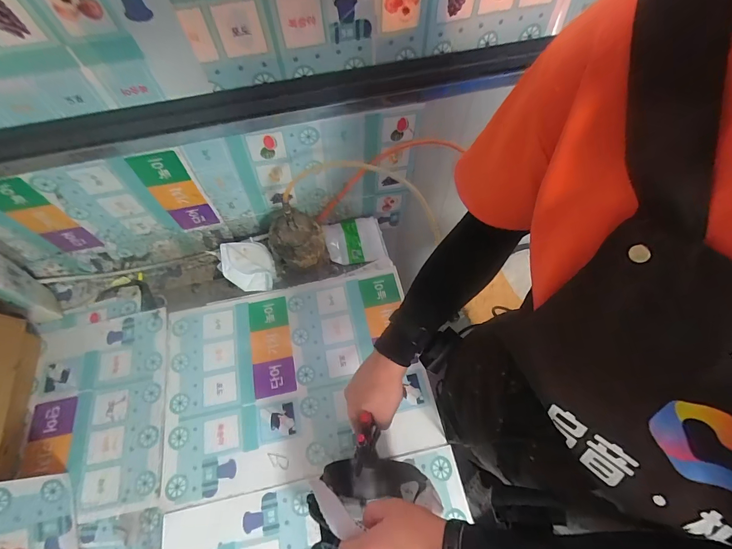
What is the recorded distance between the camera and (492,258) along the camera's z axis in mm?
505

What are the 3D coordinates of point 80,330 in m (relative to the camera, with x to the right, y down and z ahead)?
(-0.643, 0.125, 0.776)

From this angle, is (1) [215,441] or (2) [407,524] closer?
(2) [407,524]

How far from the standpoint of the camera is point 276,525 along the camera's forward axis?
0.608 m

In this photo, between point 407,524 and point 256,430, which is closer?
point 407,524

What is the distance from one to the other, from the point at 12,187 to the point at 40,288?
0.919 feet

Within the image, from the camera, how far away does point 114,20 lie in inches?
17.35

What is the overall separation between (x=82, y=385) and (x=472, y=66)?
1007mm

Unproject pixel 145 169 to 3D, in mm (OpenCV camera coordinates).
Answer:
(-407, -194, 638)

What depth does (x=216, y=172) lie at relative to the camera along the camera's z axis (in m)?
0.681

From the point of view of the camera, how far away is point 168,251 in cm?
83.3

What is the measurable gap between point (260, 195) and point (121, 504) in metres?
0.648

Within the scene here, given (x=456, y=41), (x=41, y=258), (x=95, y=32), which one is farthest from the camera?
(x=41, y=258)

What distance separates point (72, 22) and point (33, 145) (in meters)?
0.234

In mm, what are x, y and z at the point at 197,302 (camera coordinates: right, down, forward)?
(-390, 66, 798)

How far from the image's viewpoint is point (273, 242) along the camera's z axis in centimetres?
75.4

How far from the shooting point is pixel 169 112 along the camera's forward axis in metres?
0.564

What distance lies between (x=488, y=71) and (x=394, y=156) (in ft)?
0.760

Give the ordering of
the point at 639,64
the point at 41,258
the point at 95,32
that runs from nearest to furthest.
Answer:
the point at 639,64
the point at 95,32
the point at 41,258

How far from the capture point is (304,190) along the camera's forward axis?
78.4 centimetres

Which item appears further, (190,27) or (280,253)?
(280,253)

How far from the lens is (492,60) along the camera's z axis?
0.628 meters
